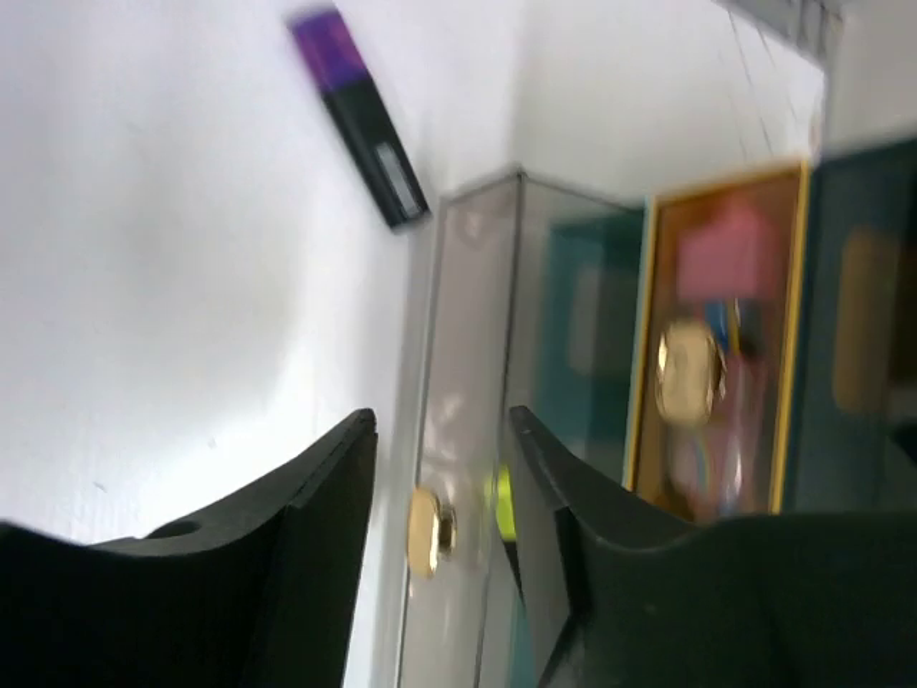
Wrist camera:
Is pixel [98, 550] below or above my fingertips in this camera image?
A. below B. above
A.
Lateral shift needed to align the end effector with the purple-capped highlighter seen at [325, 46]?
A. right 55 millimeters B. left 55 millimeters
B.
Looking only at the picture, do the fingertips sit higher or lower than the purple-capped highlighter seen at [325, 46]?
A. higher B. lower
B.
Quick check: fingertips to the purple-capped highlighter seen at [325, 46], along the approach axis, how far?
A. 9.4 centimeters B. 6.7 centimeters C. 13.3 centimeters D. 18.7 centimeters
D.
